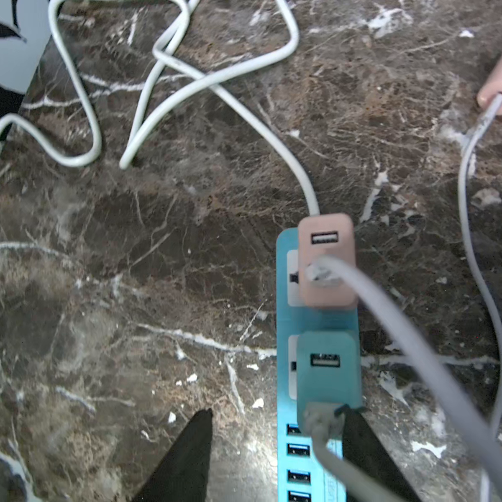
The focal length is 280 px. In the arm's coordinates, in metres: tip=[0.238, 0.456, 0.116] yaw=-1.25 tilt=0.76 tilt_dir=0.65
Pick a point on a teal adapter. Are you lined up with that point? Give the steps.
Teal adapter: at (328, 369)
Spot straight below the gripper: (294, 401)
Offset right in the image: about 0.015 m
Offset up in the image: about 0.013 m
Image right, in the arm's axes = (cos(yaw), sin(yaw)) = (cos(-1.25), sin(-1.25)) = (0.315, -0.949)
Image up, in the arm's axes = (-sin(yaw), cos(yaw)) = (0.949, 0.315)
Move = offset right * image right + offset up * image up = 0.015 * (0.315, -0.949) + 0.013 * (0.949, 0.315) = (0.017, -0.010) m
Goal = tip + move = (0.238, 0.456) + (0.017, -0.010) = (0.255, 0.446) m
Distance to move = sqrt(0.017^2 + (-0.010)^2) = 0.01972 m
Lined up (within 0.02 m)? 0.01972 < 0.02, so yes
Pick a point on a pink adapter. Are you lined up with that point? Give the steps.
Pink adapter: at (327, 295)
Spot straight below the gripper: (294, 401)
Offset right in the image: about 0.016 m
Offset up in the image: about 0.042 m
Image right, in the arm's axes = (cos(yaw), sin(yaw)) = (cos(-1.25), sin(-1.25)) = (0.315, -0.949)
Image up, in the arm's axes = (-sin(yaw), cos(yaw)) = (0.949, 0.315)
Move = offset right * image right + offset up * image up = 0.016 * (0.315, -0.949) + 0.042 * (0.949, 0.315) = (0.045, -0.002) m
Goal = tip + move = (0.238, 0.456) + (0.045, -0.002) = (0.283, 0.454) m
Distance to move = sqrt(0.045^2 + (-0.002)^2) = 0.045 m
Lined up (within 0.02 m)? 0.045 >= 0.02, so no
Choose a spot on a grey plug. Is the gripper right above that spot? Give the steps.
Grey plug: at (320, 417)
Spot straight below the gripper: (294, 401)
Offset right in the image: about 0.012 m
Offset up in the image: about -0.005 m
Image right, in the arm's axes = (cos(yaw), sin(yaw)) = (cos(-1.25), sin(-1.25)) = (0.315, -0.949)
Image up, in the arm's axes = (-sin(yaw), cos(yaw)) = (0.949, 0.315)
Move = offset right * image right + offset up * image up = 0.012 * (0.315, -0.949) + (-0.005) * (0.949, 0.315) = (-0.001, -0.013) m
Goal = tip + move = (0.238, 0.456) + (-0.001, -0.013) = (0.237, 0.443) m
Distance to move = sqrt((-0.001)^2 + (-0.013)^2) = 0.013 m
Lined up (within 0.02 m)? 0.013 < 0.02, so yes
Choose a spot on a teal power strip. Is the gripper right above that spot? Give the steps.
Teal power strip: at (296, 469)
Spot straight below the gripper: (294, 401)
Offset right in the image: about -0.009 m
Offset up in the image: about -0.041 m
Image right, in the arm's axes = (cos(yaw), sin(yaw)) = (cos(-1.25), sin(-1.25)) = (0.315, -0.949)
Image up, in the arm's axes = (-sin(yaw), cos(yaw)) = (0.949, 0.315)
Move = offset right * image right + offset up * image up = -0.009 * (0.315, -0.949) + (-0.041) * (0.949, 0.315) = (-0.042, -0.004) m
Goal = tip + move = (0.238, 0.456) + (-0.042, -0.004) = (0.196, 0.452) m
Distance to move = sqrt((-0.042)^2 + (-0.004)^2) = 0.042 m
Lined up (within 0.02 m)? 0.042 >= 0.02, so no
